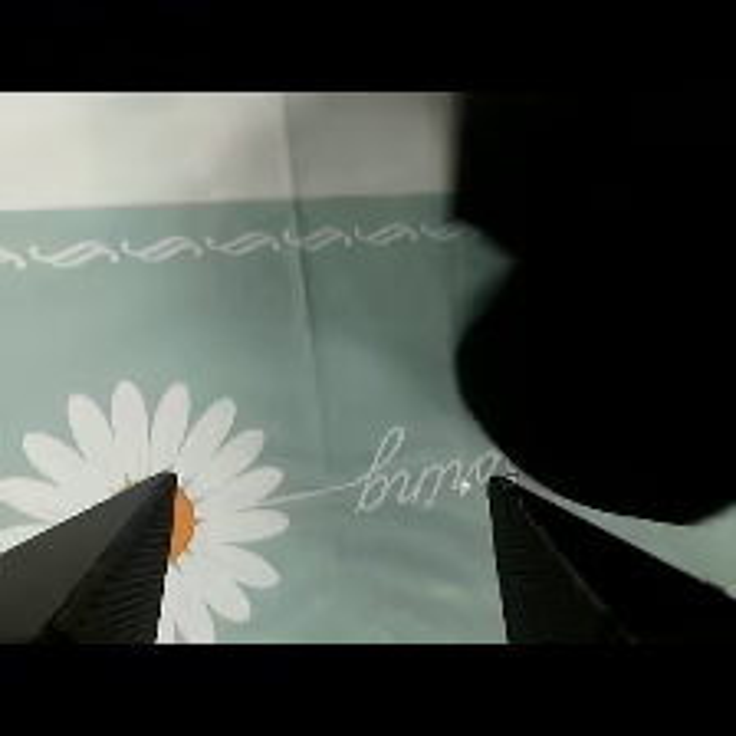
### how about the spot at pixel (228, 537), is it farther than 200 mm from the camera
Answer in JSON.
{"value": true}

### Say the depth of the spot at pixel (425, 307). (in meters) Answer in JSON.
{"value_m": 0.38}

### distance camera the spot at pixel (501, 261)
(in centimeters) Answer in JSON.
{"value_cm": 40}

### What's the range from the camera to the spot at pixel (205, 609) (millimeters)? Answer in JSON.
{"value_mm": 338}

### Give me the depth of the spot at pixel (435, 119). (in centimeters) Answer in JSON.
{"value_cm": 38}

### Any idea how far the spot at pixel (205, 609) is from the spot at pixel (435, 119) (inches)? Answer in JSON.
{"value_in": 10}

